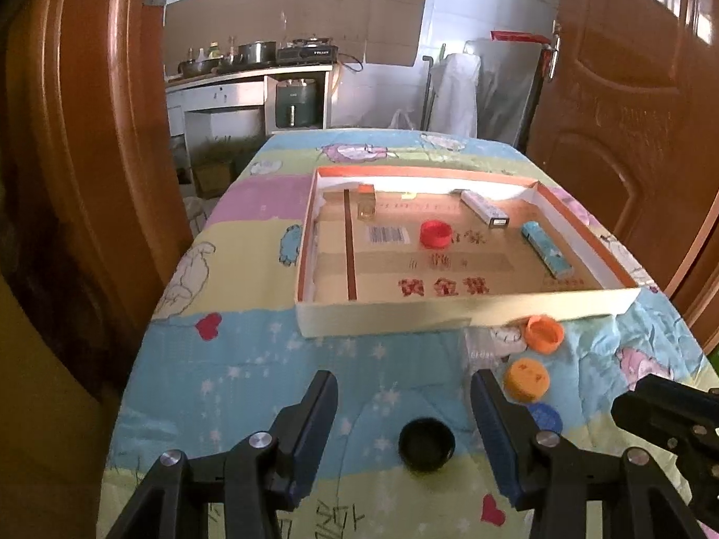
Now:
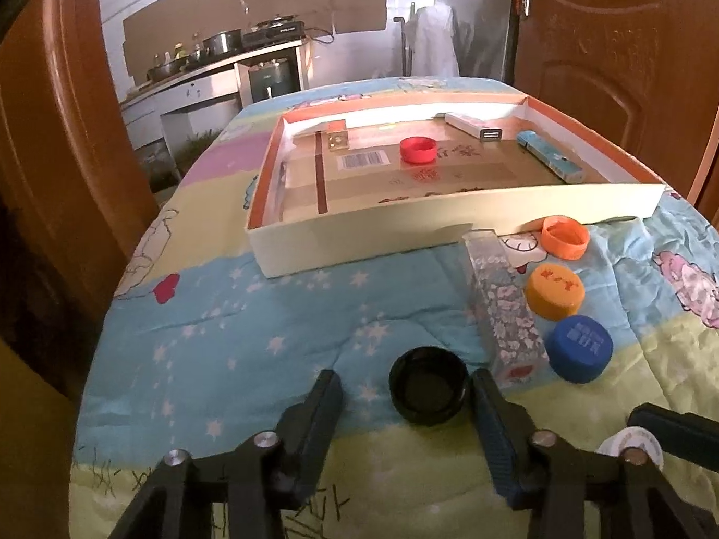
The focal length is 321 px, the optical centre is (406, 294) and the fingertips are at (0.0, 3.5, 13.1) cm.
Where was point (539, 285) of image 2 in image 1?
[515, 376]
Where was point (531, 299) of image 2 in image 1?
[507, 387]
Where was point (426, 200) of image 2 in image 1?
[438, 301]
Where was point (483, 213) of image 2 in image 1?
[481, 312]
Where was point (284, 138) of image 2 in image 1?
[317, 193]
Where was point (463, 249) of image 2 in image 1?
[462, 339]
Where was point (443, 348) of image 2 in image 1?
[439, 419]
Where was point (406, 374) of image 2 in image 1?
[410, 435]
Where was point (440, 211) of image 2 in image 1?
[447, 310]
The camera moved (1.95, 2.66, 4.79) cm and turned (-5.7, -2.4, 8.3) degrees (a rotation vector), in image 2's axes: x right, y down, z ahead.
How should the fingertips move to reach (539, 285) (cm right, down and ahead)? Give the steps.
In image 1: (515, 376)
Lens distortion: too large to triangulate
Depth ≈ 14.5 cm
Right of the camera ≈ 6.4 cm
Down from the camera ≈ -0.4 cm
Offset = (right, down, depth) - fingertips = (6.4, -0.4, 14.5) - (0.0, 3.5, 13.1) = (6.4, -3.9, 1.4) cm
Is that point where the fingertips would close? no
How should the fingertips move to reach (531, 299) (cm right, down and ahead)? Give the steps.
In image 1: (507, 387)
Lens distortion: too large to triangulate
Depth ≈ 14.7 cm
Right of the camera ≈ 6.1 cm
Down from the camera ≈ 0.3 cm
Offset = (right, down, depth) - fingertips = (6.1, 0.3, 14.7) - (0.0, 3.5, 13.1) = (6.1, -3.2, 1.6) cm
Is that point where the fingertips would close? no
